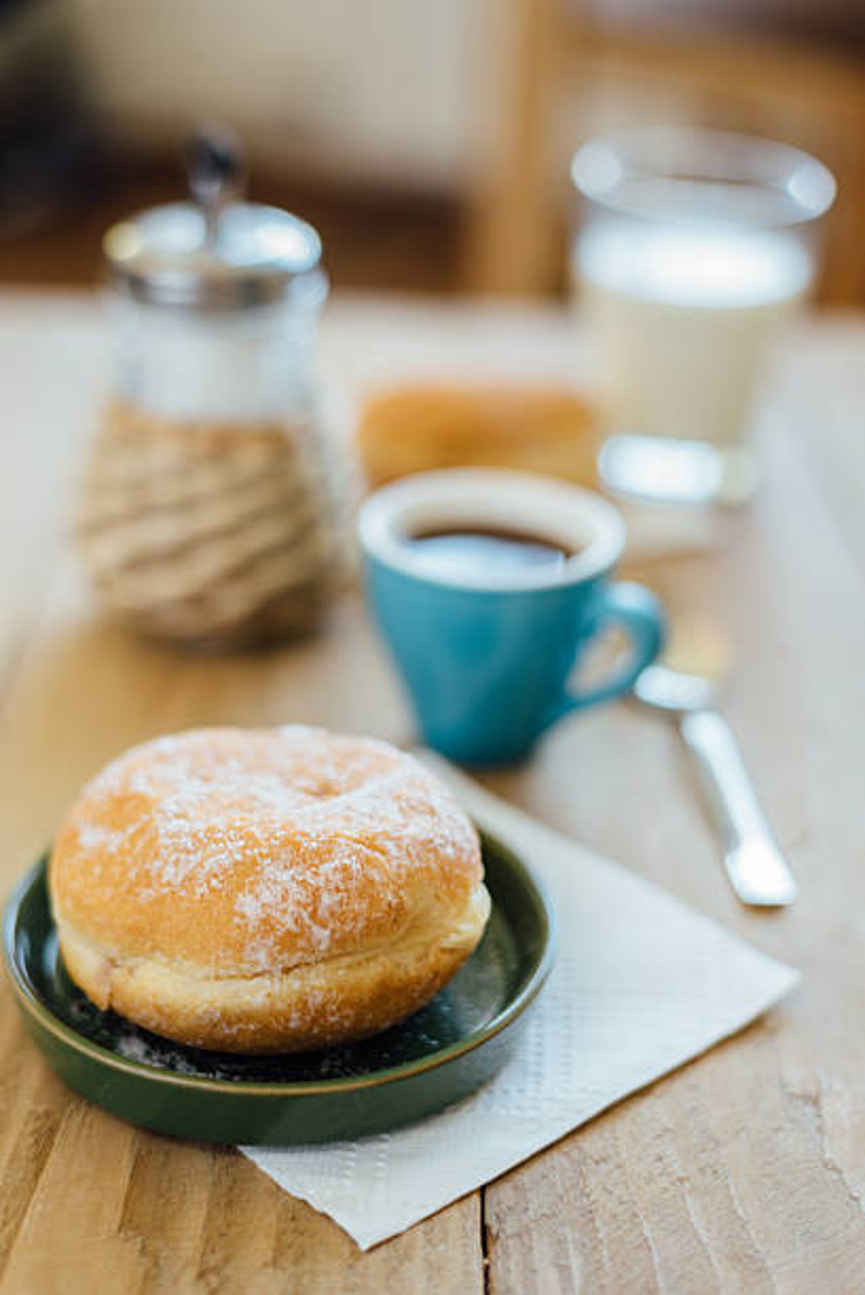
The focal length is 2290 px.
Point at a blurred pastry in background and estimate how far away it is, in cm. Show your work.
Position in the image: (479, 430)
Edges: (358, 428), (599, 430)
Apparent size = √((599 - 358)² + (430 - 428)²) = 241 px
Physical size ≈ 7.6 cm
Depth = focal length × physical size / apparent size = 2290 × 7.6 / 241 = 72.2 cm
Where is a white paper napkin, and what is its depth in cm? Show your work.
Position in the image: (567, 1040)
Edges: (339, 1221), (694, 913)
Apparent size = √((694 - 339)² + (1221 - 913)²) = 470 px
Physical size ≈ 10.2 cm
Depth = focal length × physical size / apparent size = 2290 × 10.2 / 470 = 49.7 cm
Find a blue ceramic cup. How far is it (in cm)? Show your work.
Position in the image: (500, 610)
Edges: (415, 477), (567, 714)
Apparent size = √((567 - 415)² + (714 - 477)²) = 282 px
Physical size ≈ 7.3 cm
Depth = focal length × physical size / apparent size = 2290 × 7.3 / 282 = 59.3 cm
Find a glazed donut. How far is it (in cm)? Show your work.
Position in the image: (265, 887)
Edges: (49, 887), (481, 887)
Apparent size = 481 - 49 = 432 px
Physical size ≈ 8.9 cm
Depth = focal length × physical size / apparent size = 2290 × 8.9 / 432 = 47.2 cm
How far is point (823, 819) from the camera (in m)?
0.577
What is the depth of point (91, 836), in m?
0.482
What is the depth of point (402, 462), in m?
0.712
